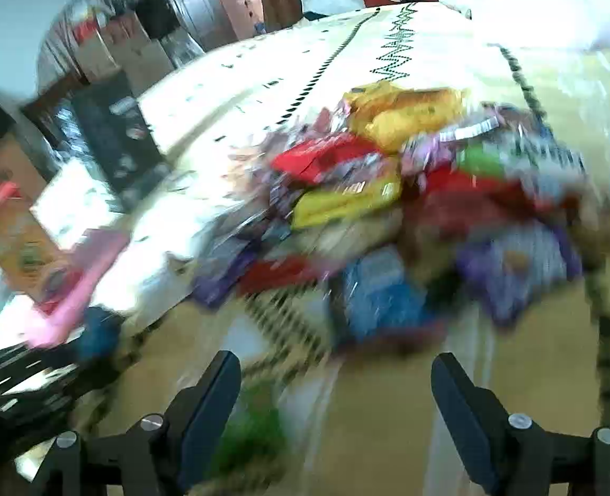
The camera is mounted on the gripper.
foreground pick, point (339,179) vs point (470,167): point (470,167)
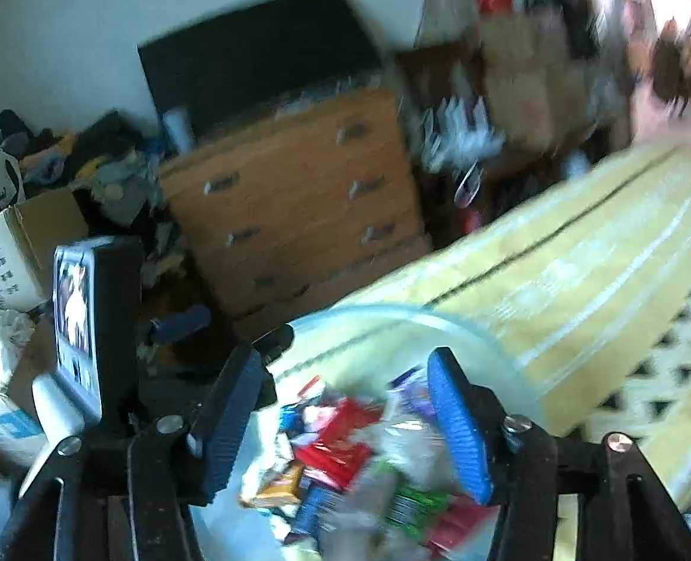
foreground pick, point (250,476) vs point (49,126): point (250,476)
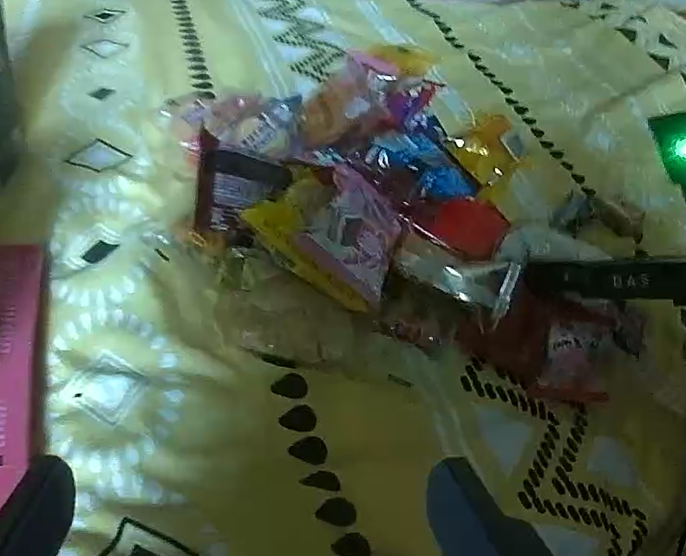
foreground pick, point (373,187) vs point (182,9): point (373,187)
